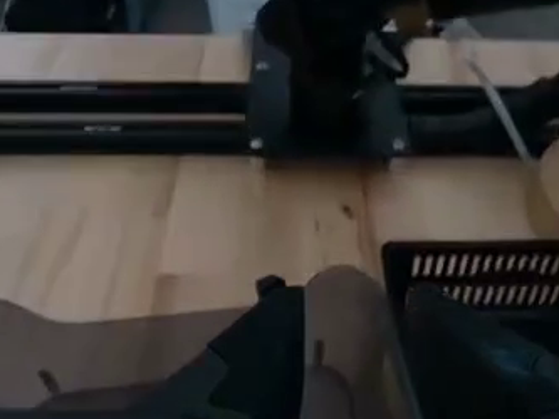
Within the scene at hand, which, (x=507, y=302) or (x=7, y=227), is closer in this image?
(x=507, y=302)

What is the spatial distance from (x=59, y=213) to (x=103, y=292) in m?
0.081

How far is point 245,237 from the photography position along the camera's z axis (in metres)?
0.374

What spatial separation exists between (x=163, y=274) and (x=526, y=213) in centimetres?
25.8

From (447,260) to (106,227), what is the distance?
22.9cm

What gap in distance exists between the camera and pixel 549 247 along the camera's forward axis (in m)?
0.293

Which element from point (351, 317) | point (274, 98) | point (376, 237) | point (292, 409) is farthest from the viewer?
point (274, 98)

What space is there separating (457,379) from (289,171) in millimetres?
347

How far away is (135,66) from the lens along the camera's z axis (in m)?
0.515

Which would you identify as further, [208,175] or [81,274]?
[208,175]

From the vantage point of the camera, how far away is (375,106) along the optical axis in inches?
16.57

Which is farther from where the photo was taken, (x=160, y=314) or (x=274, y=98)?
(x=274, y=98)

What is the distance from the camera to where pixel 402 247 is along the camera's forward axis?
0.295m

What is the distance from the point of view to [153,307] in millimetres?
336

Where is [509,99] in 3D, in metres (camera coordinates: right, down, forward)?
(0.177, -0.084, 0.407)

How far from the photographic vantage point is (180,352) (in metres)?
0.307

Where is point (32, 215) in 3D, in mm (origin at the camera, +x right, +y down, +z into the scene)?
(-172, 4, 392)

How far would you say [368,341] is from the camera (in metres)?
0.269

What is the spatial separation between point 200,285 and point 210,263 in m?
0.019

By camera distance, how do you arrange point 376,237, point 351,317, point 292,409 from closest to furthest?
point 292,409 → point 351,317 → point 376,237

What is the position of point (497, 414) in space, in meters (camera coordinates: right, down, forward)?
(0.028, 0.026, 0.067)

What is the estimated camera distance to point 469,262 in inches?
11.92

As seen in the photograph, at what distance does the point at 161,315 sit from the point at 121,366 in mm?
34
